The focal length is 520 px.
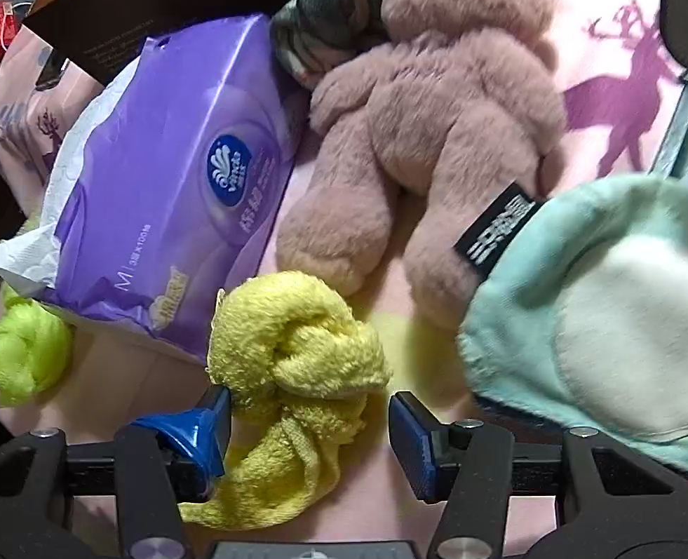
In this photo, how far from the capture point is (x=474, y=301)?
0.470 feet

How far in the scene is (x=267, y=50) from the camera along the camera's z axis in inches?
8.59

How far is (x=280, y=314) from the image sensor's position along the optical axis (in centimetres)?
13.5

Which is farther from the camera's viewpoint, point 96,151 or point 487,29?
point 96,151

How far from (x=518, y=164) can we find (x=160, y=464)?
136 mm

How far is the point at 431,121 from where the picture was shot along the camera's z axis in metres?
0.171

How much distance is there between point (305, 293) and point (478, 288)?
4.8 cm

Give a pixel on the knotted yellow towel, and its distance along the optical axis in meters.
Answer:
(295, 362), 0.134 meters

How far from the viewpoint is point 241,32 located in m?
0.210

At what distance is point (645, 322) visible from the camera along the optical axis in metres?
0.130

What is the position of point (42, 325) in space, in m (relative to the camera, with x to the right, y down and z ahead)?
(-0.167, 0.026, 0.257)

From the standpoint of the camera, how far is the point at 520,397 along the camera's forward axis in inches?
5.42

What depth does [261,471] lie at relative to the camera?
0.135 meters

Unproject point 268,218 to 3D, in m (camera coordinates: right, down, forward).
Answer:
(-0.034, -0.027, 0.233)

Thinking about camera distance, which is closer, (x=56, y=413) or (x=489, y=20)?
(x=489, y=20)

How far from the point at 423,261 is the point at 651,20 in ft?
0.513

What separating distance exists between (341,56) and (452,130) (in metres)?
0.077

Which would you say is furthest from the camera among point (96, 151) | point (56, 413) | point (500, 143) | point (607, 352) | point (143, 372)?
point (56, 413)
